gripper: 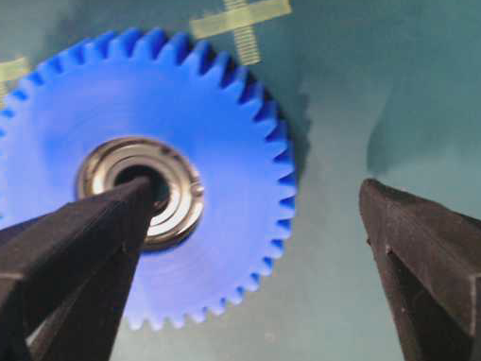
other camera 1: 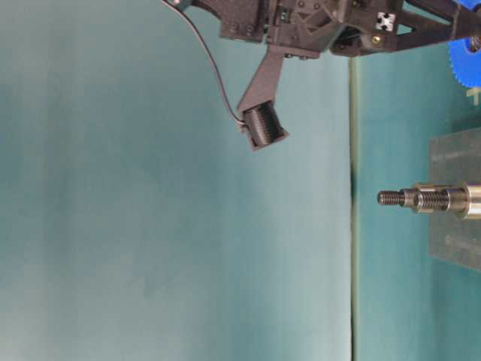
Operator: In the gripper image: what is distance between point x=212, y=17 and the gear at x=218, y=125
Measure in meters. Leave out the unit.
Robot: 0.031
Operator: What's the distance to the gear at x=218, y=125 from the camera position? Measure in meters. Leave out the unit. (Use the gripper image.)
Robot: 0.155
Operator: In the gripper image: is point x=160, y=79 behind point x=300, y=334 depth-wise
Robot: No.
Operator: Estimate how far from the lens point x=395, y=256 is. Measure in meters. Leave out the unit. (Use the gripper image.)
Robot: 0.131
